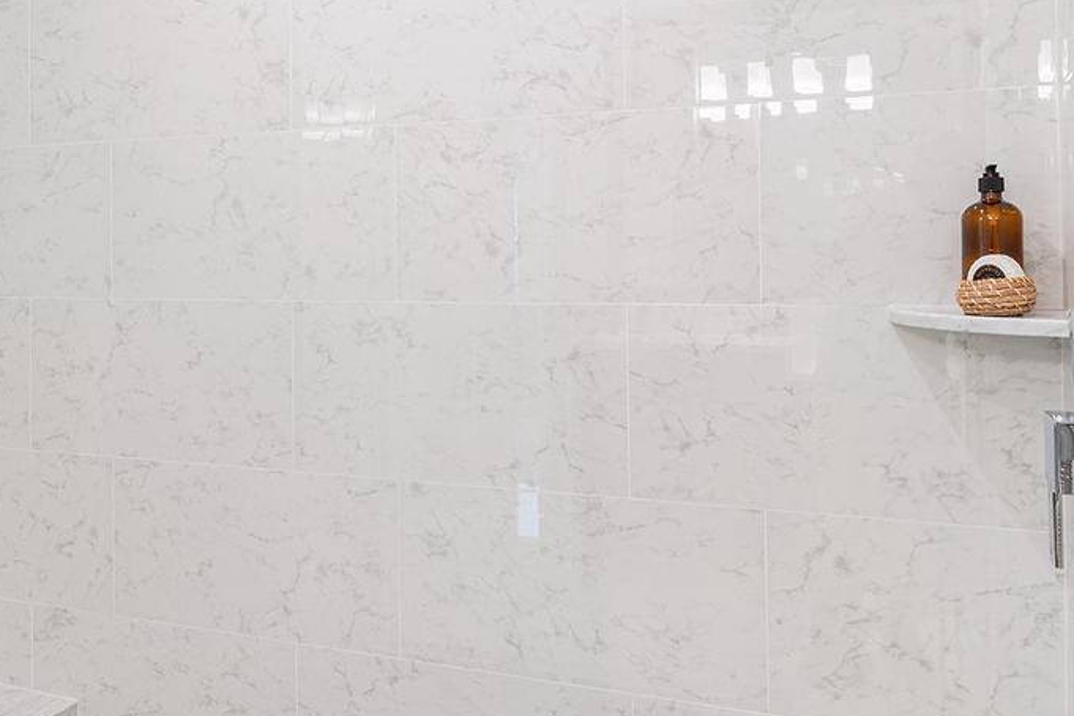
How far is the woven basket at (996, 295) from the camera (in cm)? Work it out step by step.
Edges: (957, 290), (1037, 293)
Actual size ≈ 10.4 cm
Size in pixels = √((1037 - 957)² + (293 - 290)²) = 80 px
Focal length ≈ 1010 px
Distance = focal length · actual size / size in pixels = 1010 · 10.4 / 80 = 131.3 cm
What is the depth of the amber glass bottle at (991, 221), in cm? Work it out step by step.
Edges: (993, 164), (965, 278)
Actual size ≈ 15.5 cm
Size in pixels = √((993 - 965)² + (278 - 164)²) = 117 px
Distance = focal length · actual size / size in pixels = 1010 · 15.5 / 117 = 133.8 cm
